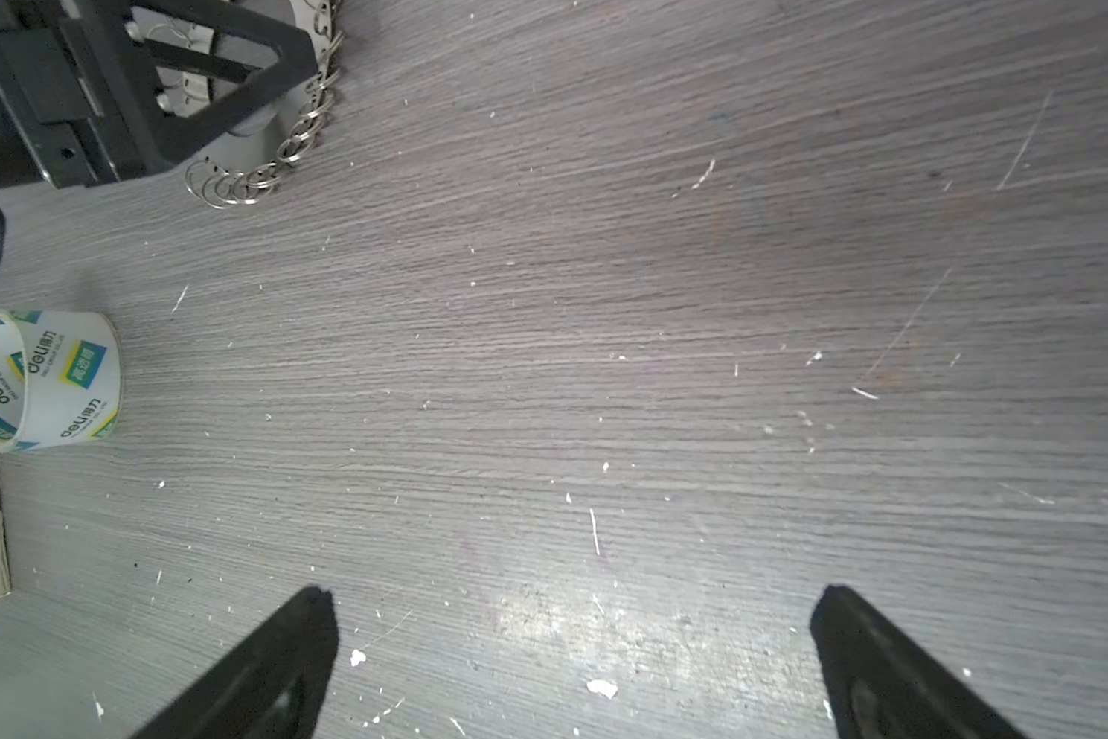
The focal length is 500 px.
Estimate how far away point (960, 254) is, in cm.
15.2
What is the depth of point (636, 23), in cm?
19.8
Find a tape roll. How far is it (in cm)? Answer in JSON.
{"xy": [50, 381], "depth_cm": 32.4}
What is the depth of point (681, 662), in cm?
18.6
